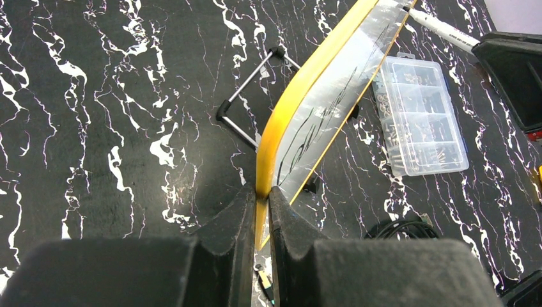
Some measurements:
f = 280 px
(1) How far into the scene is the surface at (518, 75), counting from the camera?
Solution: 21.9 cm
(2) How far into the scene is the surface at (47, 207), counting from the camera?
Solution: 27.9 cm
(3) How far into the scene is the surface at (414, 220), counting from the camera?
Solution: 44.7 cm
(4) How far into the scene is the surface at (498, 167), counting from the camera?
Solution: 56.0 cm
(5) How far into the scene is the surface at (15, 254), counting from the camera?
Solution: 26.1 cm
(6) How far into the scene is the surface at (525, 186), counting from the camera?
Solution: 57.9 cm
